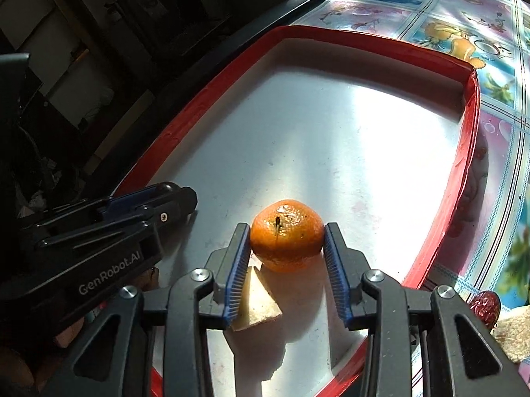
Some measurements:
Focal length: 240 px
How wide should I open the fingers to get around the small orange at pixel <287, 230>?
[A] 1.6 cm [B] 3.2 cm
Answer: [B]
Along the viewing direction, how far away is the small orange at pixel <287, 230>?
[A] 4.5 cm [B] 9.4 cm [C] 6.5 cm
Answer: [B]
